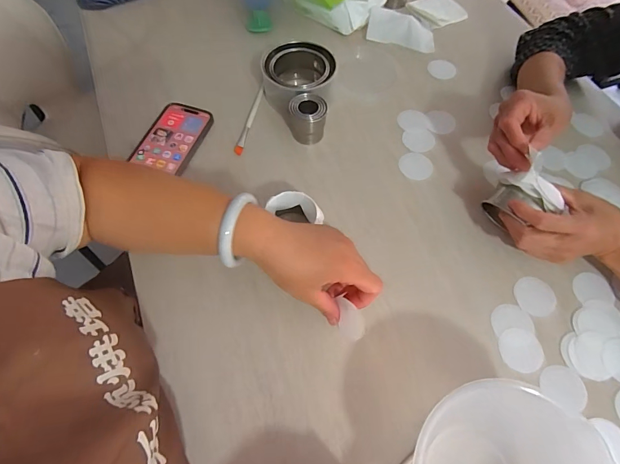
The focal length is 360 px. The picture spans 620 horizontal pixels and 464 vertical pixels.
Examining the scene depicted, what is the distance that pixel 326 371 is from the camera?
0.395 metres

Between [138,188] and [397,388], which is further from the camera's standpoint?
[397,388]

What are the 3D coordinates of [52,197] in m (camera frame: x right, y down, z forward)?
(-0.224, -0.030, 0.316)

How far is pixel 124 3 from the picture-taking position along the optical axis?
2.306 feet

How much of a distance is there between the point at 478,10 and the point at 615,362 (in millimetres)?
717

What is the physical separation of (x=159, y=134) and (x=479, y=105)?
1.664 ft

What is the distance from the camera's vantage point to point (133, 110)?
640 mm

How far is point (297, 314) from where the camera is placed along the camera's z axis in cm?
41.7

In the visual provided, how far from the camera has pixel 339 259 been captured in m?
0.342

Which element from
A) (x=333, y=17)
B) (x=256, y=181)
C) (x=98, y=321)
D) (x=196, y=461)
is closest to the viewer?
(x=98, y=321)

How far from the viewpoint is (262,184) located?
0.506m

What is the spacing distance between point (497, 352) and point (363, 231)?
0.685ft

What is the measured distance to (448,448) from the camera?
359 mm

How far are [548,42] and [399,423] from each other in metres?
0.571

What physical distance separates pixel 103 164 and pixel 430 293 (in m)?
0.389

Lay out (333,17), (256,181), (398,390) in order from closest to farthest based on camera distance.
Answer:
(398,390)
(256,181)
(333,17)

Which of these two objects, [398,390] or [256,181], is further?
[256,181]

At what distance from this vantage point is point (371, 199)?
19.81 inches

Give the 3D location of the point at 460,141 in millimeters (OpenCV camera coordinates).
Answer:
(227, -137, 548)

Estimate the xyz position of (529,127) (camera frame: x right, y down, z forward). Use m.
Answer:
(0.264, -0.126, 0.435)

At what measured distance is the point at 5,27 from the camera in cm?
85.4

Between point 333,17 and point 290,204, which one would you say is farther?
point 333,17

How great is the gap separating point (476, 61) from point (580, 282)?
1.419 ft
